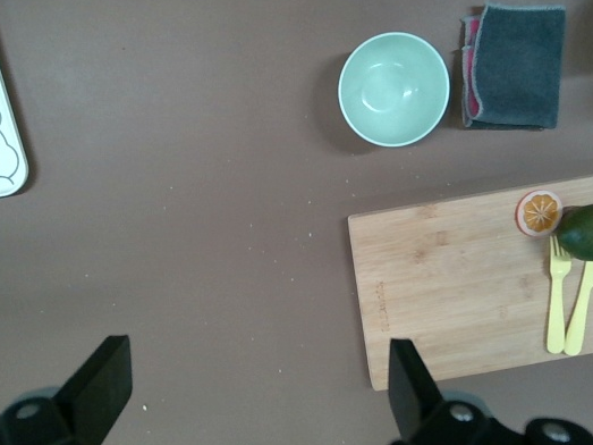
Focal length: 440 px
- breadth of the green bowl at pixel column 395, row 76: 118 mm
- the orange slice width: 57 mm
